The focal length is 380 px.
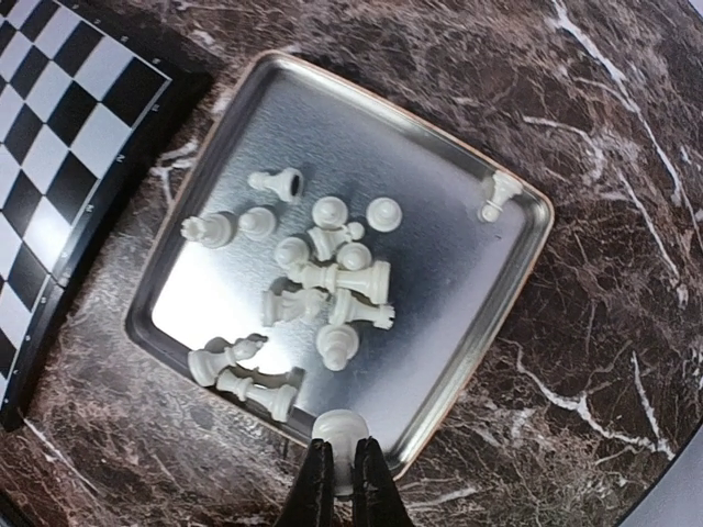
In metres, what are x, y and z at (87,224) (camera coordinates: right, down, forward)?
(-0.135, -0.021, 0.169)

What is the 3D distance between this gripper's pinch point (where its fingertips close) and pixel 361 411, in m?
0.094

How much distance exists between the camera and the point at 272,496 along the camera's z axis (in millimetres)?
189

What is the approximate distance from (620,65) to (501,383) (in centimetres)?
20.9

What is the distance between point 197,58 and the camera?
0.177m

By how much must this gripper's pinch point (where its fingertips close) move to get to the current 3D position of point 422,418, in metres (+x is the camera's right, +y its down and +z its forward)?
(0.041, 0.026, 0.084)

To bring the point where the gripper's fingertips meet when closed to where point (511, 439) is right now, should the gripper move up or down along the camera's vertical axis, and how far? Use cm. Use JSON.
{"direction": "down", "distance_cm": 4.8}

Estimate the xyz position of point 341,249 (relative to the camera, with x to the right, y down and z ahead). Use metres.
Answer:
(0.000, -0.007, 0.173)

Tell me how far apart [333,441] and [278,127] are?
14.5 cm

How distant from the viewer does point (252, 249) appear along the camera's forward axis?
181mm

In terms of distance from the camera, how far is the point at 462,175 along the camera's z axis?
0.176 meters

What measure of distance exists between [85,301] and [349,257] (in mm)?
159

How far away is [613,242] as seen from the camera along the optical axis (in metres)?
0.175

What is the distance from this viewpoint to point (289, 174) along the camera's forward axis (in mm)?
164

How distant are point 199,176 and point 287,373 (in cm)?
10.9

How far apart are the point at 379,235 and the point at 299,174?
48mm

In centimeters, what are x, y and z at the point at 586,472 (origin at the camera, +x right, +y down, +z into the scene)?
(15.9, 13.5, 18.3)

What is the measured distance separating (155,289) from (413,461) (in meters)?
0.168

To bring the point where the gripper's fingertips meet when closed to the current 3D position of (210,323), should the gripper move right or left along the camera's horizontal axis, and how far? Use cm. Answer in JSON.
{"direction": "left", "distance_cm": 6.8}

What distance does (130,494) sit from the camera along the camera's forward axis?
7.63 inches

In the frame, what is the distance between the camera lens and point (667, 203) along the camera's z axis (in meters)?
0.172

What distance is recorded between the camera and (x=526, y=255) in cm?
16.8
